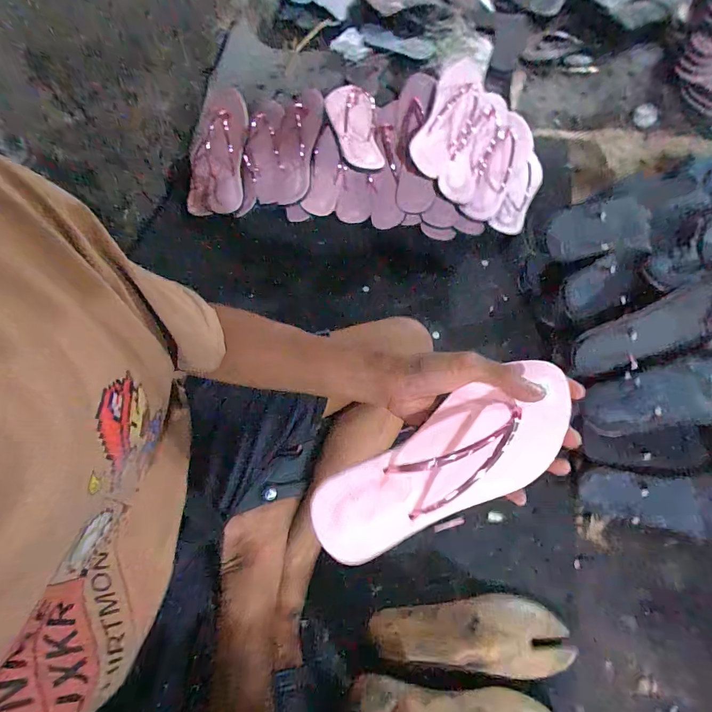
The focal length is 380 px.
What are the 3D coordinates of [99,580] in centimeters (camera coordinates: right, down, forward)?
(-21.5, 18.8, 32.3)

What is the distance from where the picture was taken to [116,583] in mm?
330

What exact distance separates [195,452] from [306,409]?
0.142 metres

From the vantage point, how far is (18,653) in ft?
0.825

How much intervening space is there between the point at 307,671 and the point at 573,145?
107.1cm

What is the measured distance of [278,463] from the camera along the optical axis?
1.622ft

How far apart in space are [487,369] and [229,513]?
1.150 ft

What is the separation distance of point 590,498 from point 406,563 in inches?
10.64

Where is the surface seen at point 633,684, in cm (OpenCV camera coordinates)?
(33.4, 39.5, 46.3)

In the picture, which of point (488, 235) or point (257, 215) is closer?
point (488, 235)

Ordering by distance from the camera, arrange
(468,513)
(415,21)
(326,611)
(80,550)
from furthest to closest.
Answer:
(415,21) > (468,513) > (326,611) > (80,550)

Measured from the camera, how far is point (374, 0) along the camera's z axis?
107.9 centimetres

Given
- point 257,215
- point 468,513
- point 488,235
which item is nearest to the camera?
point 468,513

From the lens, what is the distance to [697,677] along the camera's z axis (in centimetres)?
45.1

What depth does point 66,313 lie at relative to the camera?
23.7cm

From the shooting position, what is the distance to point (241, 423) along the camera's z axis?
1.589 feet

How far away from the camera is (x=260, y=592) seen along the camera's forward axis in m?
0.444

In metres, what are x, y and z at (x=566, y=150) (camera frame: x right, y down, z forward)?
(0.473, -0.462, 0.862)

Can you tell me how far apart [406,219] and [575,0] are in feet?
2.682

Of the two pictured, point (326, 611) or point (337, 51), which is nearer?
point (326, 611)

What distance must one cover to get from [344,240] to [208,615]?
651mm

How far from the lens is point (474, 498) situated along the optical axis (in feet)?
1.097

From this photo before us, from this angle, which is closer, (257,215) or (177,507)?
(177,507)
